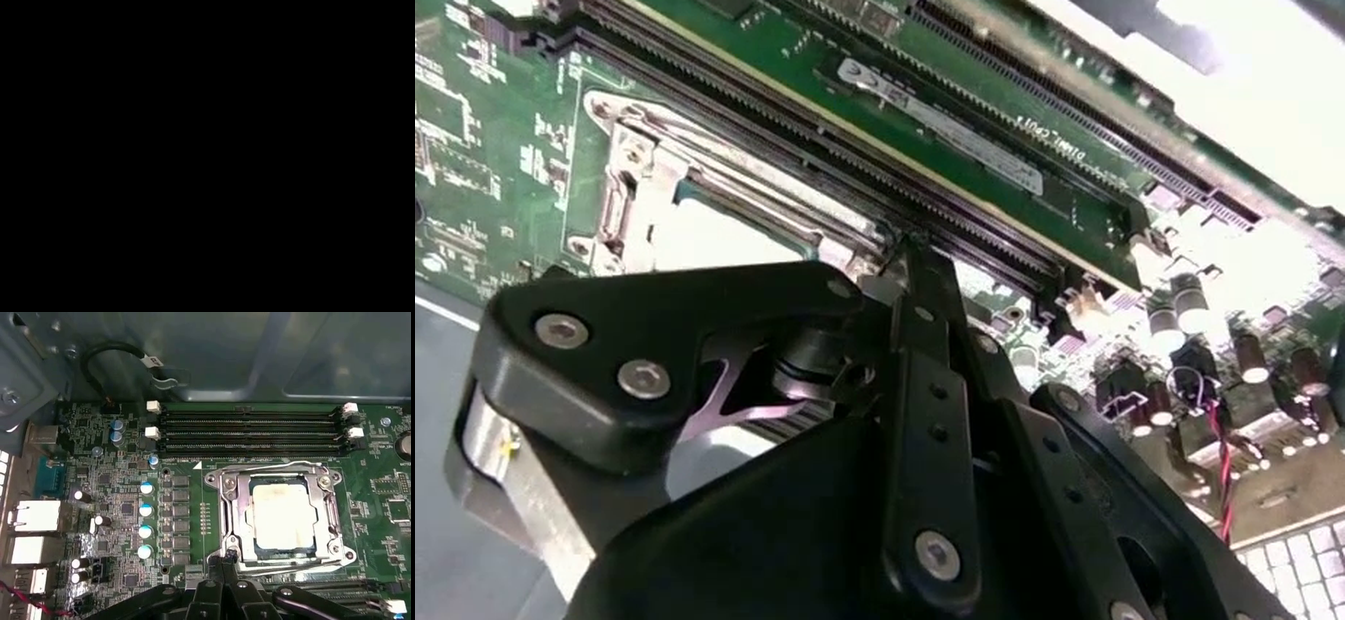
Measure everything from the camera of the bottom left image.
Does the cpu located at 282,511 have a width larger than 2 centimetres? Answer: Yes.
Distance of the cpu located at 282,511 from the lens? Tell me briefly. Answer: The camera is 17.5 centimetres from the cpu located at 282,511.
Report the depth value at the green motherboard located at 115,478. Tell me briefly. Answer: Looks like 18.2 centimetres.
